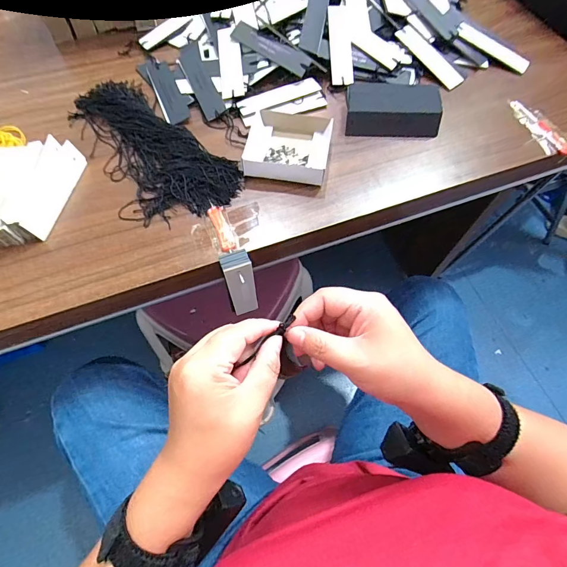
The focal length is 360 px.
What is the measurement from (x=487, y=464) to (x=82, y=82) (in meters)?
0.707

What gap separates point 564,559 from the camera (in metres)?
0.179

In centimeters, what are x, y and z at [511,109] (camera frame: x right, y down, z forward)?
(33.2, -25.3, 52.0)

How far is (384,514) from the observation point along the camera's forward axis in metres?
0.230

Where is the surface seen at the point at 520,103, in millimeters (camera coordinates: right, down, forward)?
(347, -263, 523)

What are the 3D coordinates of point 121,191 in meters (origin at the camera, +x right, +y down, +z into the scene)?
(-0.206, -0.117, 0.454)

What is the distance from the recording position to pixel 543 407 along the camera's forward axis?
1084 mm

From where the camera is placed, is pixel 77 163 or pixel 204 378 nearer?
pixel 204 378

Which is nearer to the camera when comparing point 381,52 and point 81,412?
point 81,412

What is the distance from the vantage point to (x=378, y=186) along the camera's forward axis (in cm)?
46.0

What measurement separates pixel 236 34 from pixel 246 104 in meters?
0.116

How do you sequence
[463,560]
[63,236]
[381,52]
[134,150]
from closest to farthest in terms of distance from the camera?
1. [463,560]
2. [63,236]
3. [134,150]
4. [381,52]

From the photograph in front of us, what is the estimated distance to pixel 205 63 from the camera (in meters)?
0.534

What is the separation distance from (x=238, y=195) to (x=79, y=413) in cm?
33.8

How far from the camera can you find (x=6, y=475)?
982 millimetres

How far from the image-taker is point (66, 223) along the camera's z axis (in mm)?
431

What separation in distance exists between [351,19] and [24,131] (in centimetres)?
51.2

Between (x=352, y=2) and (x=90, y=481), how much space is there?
76.7 centimetres

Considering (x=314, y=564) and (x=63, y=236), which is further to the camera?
(x=63, y=236)

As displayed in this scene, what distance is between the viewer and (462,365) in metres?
0.527

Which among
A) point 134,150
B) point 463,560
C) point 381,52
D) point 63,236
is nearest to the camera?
point 463,560

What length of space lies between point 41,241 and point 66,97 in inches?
10.07

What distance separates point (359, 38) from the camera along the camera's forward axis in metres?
0.546
